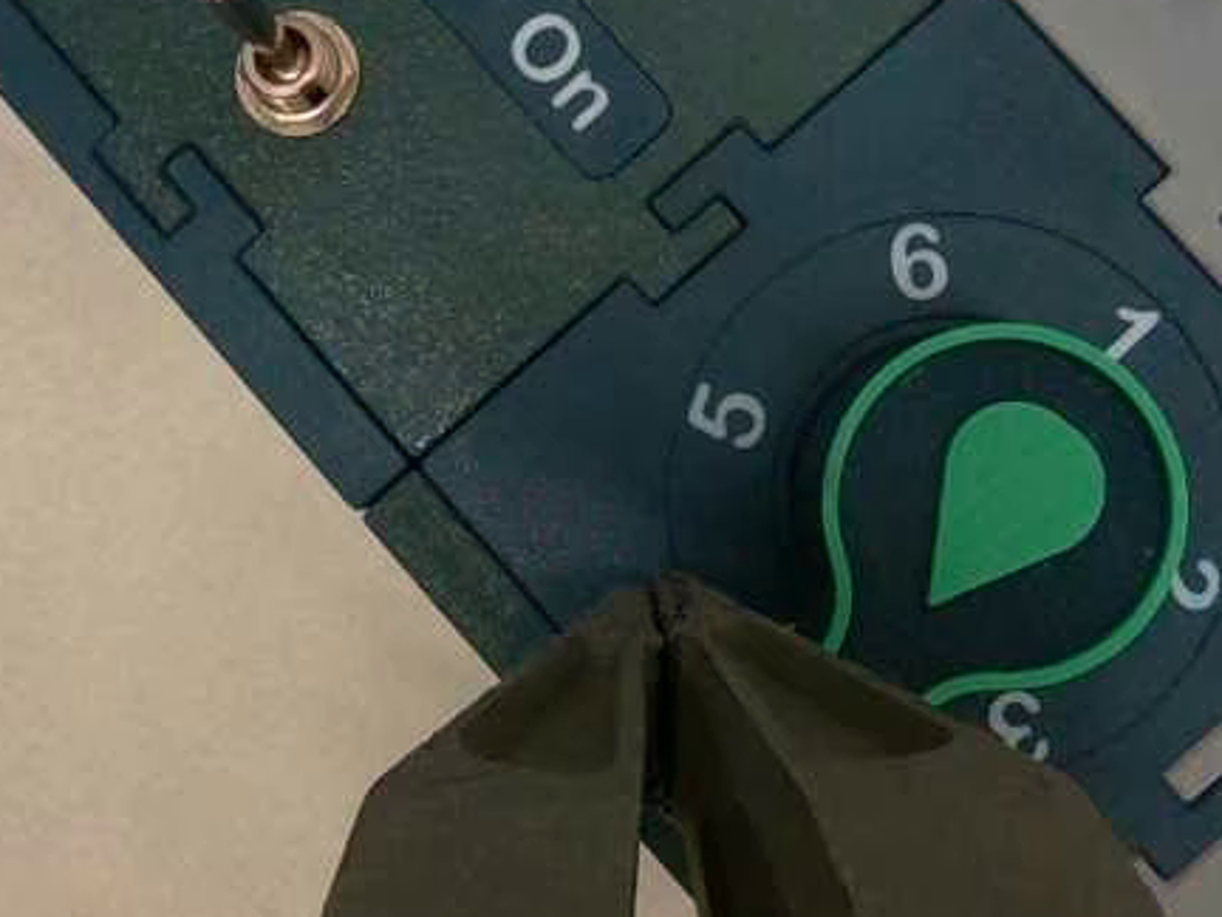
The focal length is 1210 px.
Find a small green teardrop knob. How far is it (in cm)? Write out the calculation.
Location: (1011, 505)
Endpoints: (814, 520), (1183, 493)
Size in pixels = sqrt((1183 - 814)^2 + (520 - 493)^2) = 370 px
Actual size ≈ 4.1 cm
Distance from the camera = focal length * actual size / size in pixels = 1210 * 4.1 / 370 = 13.4 cm
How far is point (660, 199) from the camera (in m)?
0.16
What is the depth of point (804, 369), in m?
0.16
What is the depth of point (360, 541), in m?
0.25
